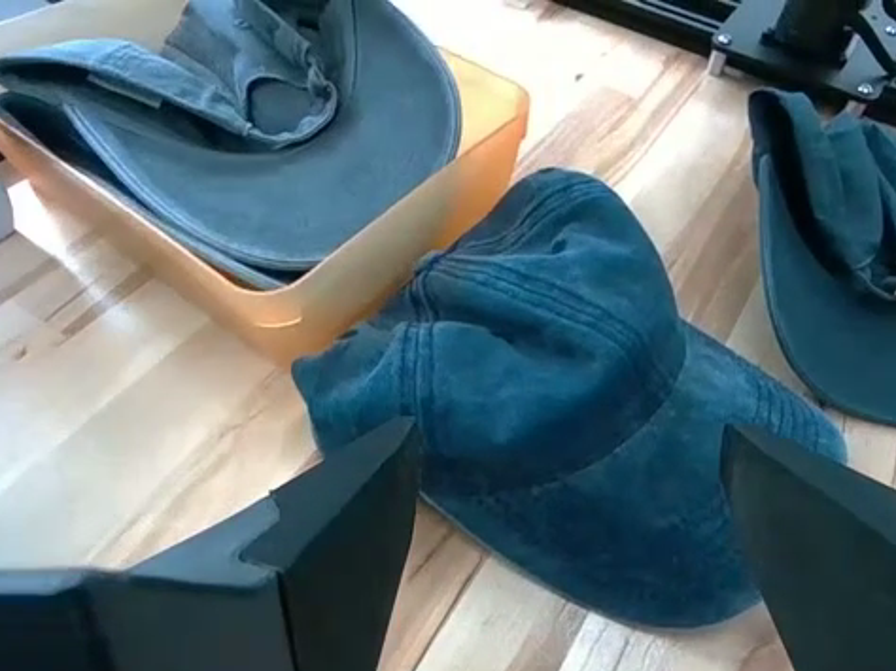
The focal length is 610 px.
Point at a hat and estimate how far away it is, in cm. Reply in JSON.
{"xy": [569, 394], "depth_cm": 22.5}
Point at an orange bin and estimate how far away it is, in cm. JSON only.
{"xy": [288, 320], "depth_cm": 25.3}
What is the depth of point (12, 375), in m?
0.283
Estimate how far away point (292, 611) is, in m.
0.059
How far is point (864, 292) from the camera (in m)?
0.320
